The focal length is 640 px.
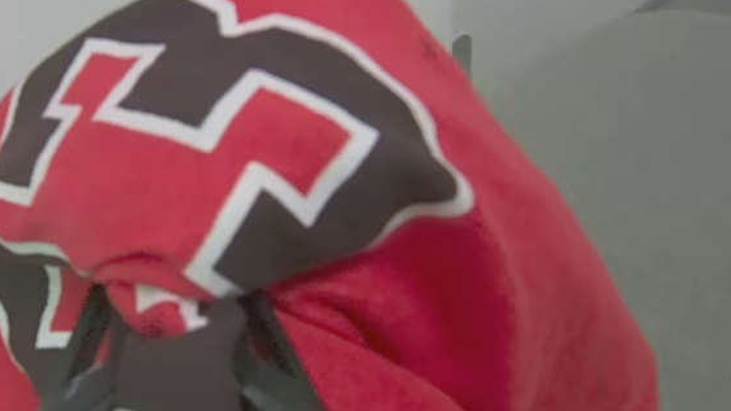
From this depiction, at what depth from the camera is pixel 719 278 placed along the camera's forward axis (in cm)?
46.5

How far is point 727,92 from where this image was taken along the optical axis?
628 millimetres

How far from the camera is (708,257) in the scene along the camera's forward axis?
479 mm

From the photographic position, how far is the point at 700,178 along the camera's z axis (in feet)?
1.778

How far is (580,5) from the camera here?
3.100 ft

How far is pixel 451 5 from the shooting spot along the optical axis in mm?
713

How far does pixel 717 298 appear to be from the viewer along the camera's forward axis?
453 mm
